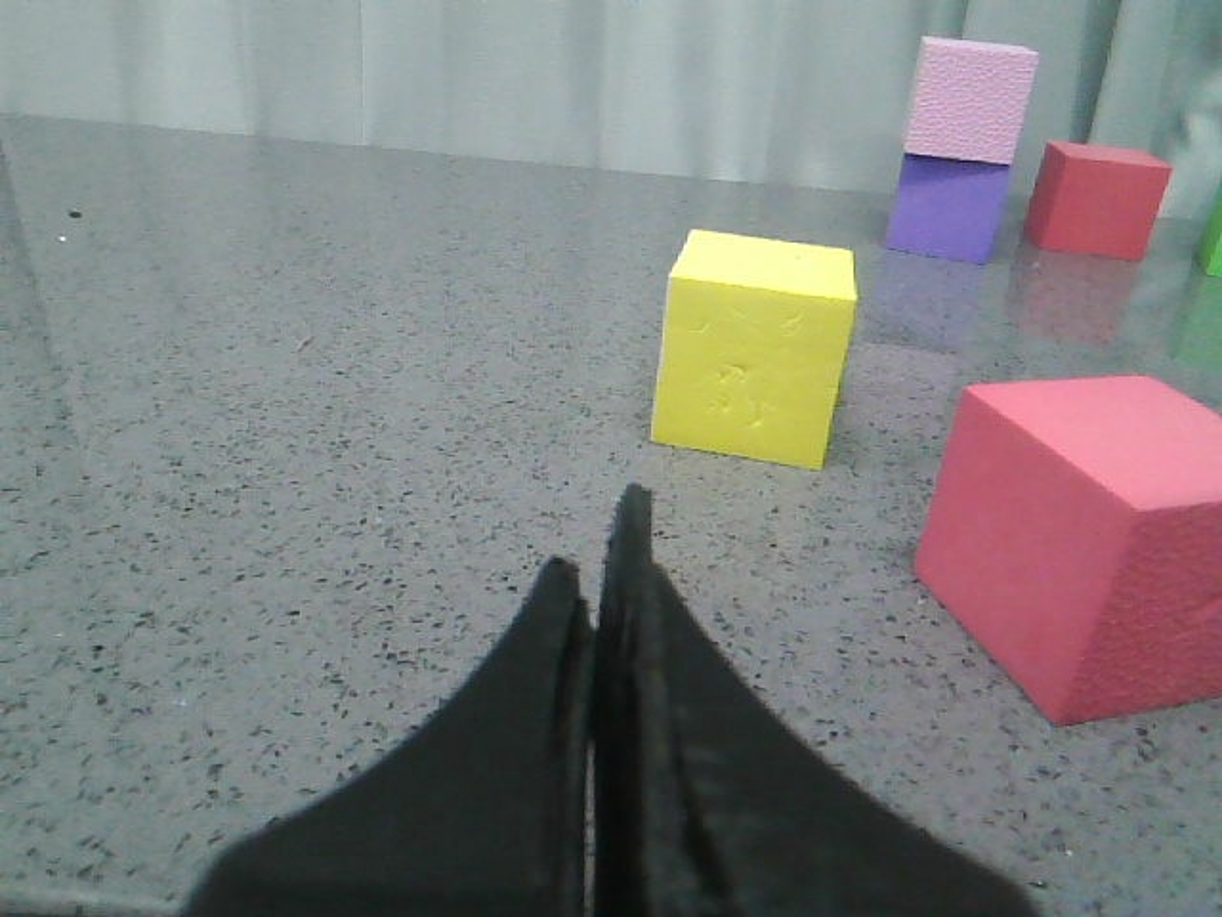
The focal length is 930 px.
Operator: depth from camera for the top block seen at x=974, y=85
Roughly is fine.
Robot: 53 centimetres.
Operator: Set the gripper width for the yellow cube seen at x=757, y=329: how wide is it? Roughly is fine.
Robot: 6 centimetres.
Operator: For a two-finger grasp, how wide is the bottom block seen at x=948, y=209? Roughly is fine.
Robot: 6 centimetres.
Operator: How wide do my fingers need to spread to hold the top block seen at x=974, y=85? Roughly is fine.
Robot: 6 centimetres.
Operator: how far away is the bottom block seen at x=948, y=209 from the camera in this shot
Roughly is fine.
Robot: 56 centimetres.
